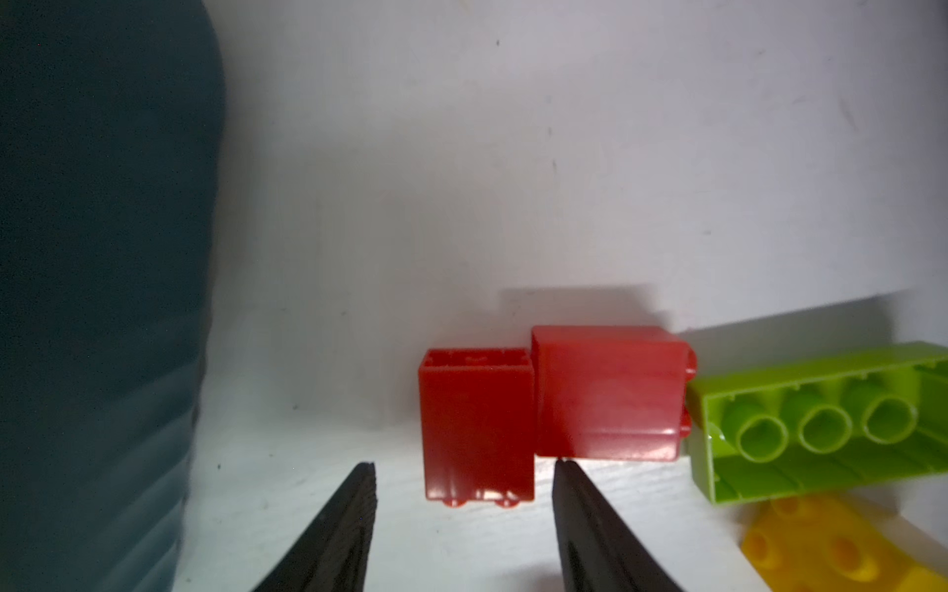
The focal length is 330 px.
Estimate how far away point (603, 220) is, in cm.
9.5
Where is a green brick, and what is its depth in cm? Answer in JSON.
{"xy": [821, 420], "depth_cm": 9.1}
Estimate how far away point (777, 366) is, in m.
0.10
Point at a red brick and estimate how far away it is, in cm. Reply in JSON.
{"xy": [477, 425], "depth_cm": 9.1}
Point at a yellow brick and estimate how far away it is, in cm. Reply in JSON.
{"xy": [821, 548], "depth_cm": 8.6}
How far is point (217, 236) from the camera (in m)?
0.10
